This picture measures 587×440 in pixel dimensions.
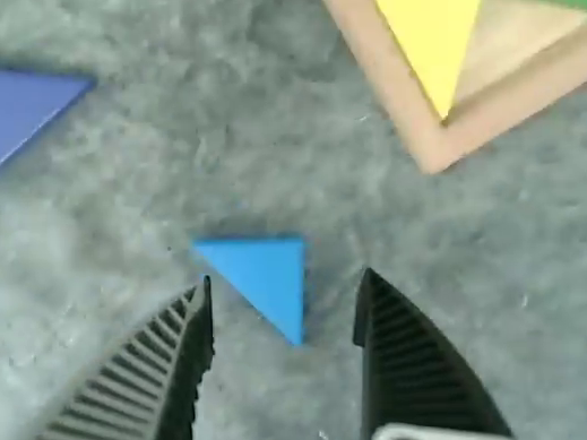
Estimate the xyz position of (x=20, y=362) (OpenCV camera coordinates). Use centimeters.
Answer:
(-9.3, 4.9, 17.0)

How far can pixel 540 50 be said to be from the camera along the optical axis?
0.154 m

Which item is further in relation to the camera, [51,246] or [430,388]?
[51,246]

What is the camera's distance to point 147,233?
161 millimetres

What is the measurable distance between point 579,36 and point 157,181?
0.431ft

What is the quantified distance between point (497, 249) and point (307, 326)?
0.214 ft

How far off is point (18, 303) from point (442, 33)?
0.155 m

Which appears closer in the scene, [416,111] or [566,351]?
[416,111]

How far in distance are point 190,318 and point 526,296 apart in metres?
0.115

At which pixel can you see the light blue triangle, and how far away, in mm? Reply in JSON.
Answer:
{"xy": [265, 277], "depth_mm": 157}

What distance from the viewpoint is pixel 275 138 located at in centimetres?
15.7

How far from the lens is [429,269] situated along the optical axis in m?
0.167

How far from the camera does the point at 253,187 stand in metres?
0.160

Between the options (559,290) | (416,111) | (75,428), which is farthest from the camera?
(559,290)

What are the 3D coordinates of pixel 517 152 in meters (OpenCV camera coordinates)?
(0.068, -0.021, 0.160)

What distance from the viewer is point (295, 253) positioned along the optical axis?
0.156 metres

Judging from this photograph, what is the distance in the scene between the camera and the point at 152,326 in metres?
0.105

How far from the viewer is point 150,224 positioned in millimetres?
161
